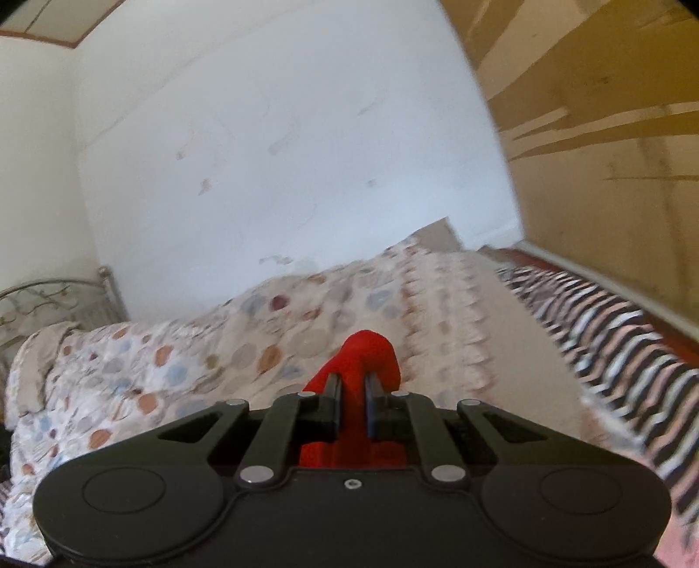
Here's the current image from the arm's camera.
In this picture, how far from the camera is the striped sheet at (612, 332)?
The striped sheet at (612, 332) sits about 348 mm away.
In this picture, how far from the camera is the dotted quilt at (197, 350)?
The dotted quilt at (197, 350) sits about 625 mm away.
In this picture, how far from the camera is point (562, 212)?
Point (562, 212) sits about 847 mm away.
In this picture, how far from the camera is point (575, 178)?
Point (575, 178) sits about 701 mm away.
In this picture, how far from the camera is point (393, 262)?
Point (393, 262) sits about 759 mm away.
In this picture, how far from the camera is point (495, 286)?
Point (495, 286) sits about 549 mm away.
